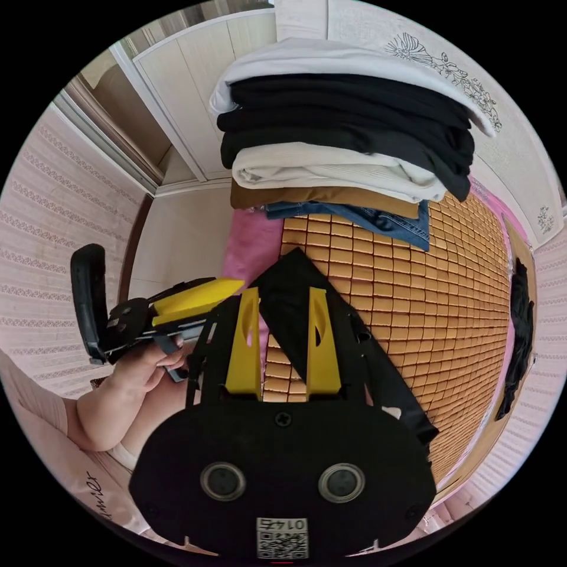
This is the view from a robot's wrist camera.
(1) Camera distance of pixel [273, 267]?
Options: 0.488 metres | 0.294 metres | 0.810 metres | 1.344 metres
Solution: 0.294 metres
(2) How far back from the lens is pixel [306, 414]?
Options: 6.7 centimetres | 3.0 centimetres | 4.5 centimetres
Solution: 4.5 centimetres
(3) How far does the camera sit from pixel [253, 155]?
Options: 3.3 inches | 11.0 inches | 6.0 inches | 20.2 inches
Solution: 6.0 inches
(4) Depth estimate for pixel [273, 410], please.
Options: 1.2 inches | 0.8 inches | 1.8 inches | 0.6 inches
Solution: 1.8 inches
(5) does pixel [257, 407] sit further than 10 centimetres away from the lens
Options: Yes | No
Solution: No
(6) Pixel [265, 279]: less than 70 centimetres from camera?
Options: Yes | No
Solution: Yes
